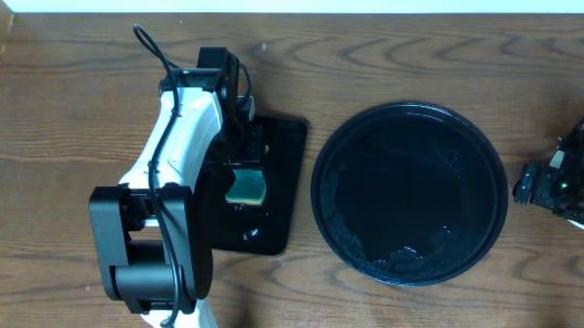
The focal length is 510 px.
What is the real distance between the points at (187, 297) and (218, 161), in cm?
33.2
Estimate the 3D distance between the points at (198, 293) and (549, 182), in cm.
55.3
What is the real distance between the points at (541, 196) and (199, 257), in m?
0.53
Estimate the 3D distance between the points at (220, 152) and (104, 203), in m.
0.31
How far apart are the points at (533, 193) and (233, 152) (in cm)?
46.9
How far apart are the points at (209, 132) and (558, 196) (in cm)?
51.3
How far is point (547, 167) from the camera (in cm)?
79.5
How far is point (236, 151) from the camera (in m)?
0.79
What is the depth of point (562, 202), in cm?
76.5
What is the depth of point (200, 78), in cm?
63.9
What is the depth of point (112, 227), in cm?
48.2
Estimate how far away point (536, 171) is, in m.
0.81
